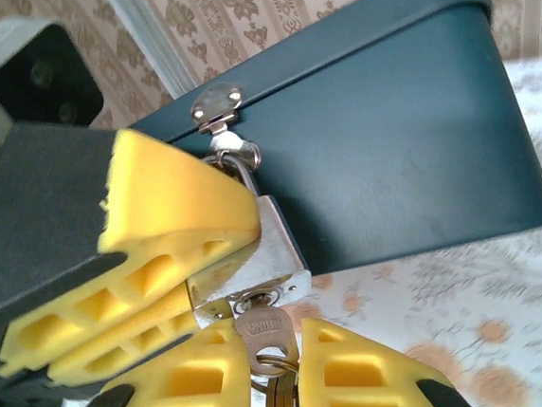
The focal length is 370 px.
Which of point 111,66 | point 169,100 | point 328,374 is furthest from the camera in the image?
point 169,100

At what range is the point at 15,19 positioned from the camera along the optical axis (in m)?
0.130

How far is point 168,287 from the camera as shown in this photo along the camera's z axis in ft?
0.284

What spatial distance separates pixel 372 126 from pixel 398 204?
2.3 cm

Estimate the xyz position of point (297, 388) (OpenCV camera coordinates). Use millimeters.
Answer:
(6, 42, 85)

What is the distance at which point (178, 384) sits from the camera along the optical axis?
0.072 metres

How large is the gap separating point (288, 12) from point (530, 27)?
31.8cm

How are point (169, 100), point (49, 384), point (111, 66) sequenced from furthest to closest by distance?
point (169, 100) > point (111, 66) > point (49, 384)

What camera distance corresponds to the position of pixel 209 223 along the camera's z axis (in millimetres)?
84

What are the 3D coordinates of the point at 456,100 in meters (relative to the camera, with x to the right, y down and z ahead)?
(0.048, -0.027, 0.094)

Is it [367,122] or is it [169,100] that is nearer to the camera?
[367,122]

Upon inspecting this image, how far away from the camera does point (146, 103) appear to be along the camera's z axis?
0.722 meters

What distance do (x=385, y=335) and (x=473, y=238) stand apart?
21.7 centimetres

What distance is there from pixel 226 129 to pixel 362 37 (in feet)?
0.171

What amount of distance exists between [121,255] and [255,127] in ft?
0.218

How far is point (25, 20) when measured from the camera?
13.0cm

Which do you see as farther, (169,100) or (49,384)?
(169,100)

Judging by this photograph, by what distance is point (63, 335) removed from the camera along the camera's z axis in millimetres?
81

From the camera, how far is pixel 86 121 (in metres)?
0.157

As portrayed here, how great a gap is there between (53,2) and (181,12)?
20.1cm

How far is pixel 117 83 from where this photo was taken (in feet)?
2.204

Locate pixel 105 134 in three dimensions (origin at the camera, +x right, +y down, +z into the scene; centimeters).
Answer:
(-4.1, -1.7, 9.0)
